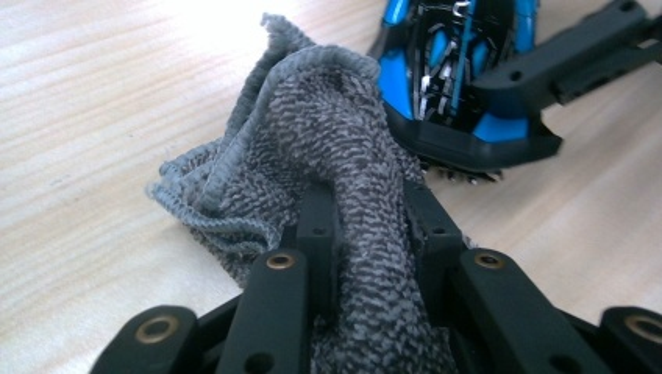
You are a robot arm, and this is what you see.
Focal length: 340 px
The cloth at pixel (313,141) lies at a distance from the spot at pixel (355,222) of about 2 cm.
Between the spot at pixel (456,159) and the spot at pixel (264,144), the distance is 6 cm.
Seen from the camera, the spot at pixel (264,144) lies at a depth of 8 cm.
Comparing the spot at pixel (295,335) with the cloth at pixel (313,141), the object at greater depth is the cloth at pixel (313,141).
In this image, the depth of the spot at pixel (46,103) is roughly 14 cm.
